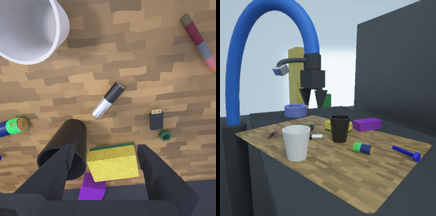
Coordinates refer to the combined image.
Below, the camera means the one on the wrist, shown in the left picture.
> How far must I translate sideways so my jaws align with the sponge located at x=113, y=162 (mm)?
12 mm to the right.
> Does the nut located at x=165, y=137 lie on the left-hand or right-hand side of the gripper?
Right.
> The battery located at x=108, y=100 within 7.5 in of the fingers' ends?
Yes.
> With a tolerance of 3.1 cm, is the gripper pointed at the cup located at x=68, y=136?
No.
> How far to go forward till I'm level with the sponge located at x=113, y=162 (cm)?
Approx. 7.7 cm.
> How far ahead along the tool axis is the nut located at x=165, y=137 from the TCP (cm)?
Approx. 10.8 cm.
